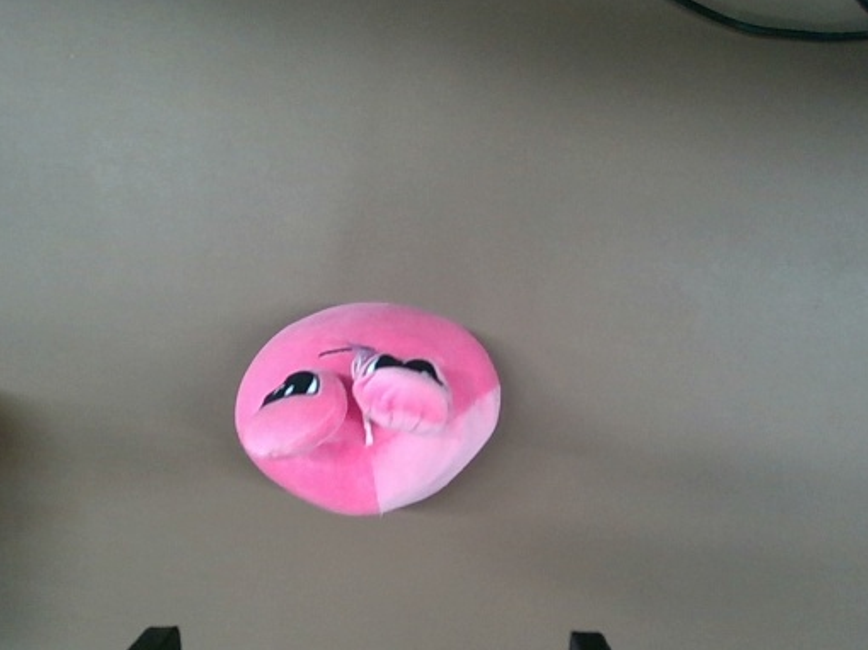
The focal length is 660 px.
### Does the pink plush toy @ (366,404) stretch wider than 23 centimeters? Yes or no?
No.

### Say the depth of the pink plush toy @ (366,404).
36.0 centimeters.

